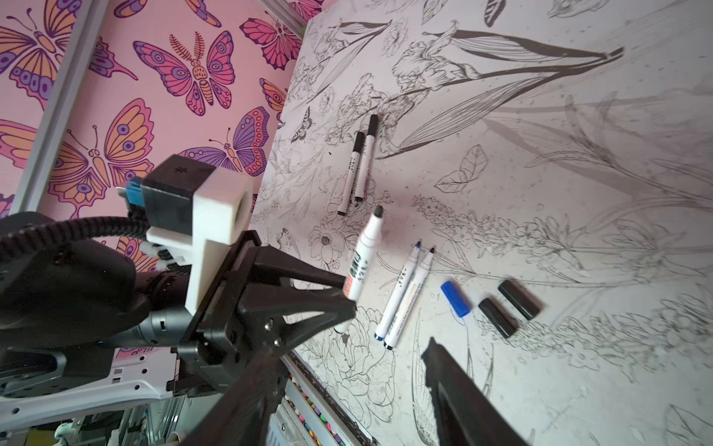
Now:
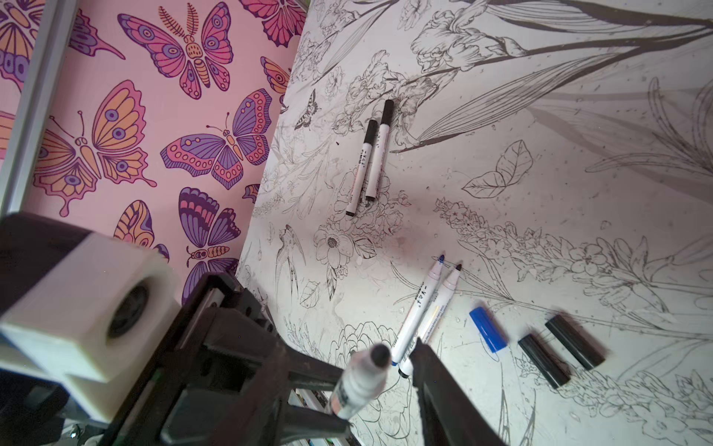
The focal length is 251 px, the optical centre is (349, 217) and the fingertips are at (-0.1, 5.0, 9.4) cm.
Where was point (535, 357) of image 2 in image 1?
[491, 316]
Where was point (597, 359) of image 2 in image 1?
[535, 311]
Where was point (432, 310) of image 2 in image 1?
[411, 288]
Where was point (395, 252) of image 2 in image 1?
[380, 244]
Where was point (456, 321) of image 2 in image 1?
[431, 296]
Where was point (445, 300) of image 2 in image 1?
[421, 278]
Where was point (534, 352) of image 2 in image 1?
[490, 313]
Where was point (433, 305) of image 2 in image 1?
[412, 283]
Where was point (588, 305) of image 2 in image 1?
[529, 271]
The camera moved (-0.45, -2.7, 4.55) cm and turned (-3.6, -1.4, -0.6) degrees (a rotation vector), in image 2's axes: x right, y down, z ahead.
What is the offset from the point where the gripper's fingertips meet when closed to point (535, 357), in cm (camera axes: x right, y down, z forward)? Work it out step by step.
In image 1: (491, 316)
Lens distortion: small
Corrected for the turn = (491, 316) rotated by (3.6, 1.4, 0.6) degrees = (495, 301)
Shift in y = 301 - 357 = -56 px
Pixels from centre = 301 - 217 = 84 px
Depth = (focal length * move down - pixels from centre * move ahead) / shift = (251 * (-2.7) - 84 * 4.55) / (-56) = (-677.7 - 382.2) / (-56) = -1059.9 / (-56) = 18.9 cm
Right of the camera ≈ 14.0 cm
Down from the camera ≈ 9.9 cm
From the fingertips = (right, down, depth) - fingertips = (14.0, 9.9, 18.9) - (-0.1, 5.0, 9.4) = (14.1, 4.9, 9.5) cm
Is that point where the fingertips would close? no
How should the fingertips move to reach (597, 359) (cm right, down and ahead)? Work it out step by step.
In image 1: (535, 311)
Lens distortion: small
Corrected for the turn = (535, 311) rotated by (3.6, 1.4, 0.6) degrees = (540, 297)
Shift in y = 297 - 359 = -62 px
Pixels from centre = 297 - 217 = 80 px
Depth = (focal length * move down - pixels from centre * move ahead) / shift = (251 * (-2.7) - 80 * 4.55) / (-62) = (-677.7 - 364) / (-62) = -1041.7 / (-62) = 16.8 cm
Right of the camera ≈ 16.6 cm
Down from the camera ≈ 8.9 cm
From the fingertips = (right, down, depth) - fingertips = (16.6, 8.9, 16.8) - (-0.1, 5.0, 9.4) = (16.7, 3.9, 7.4) cm
Is that point where the fingertips would close? no
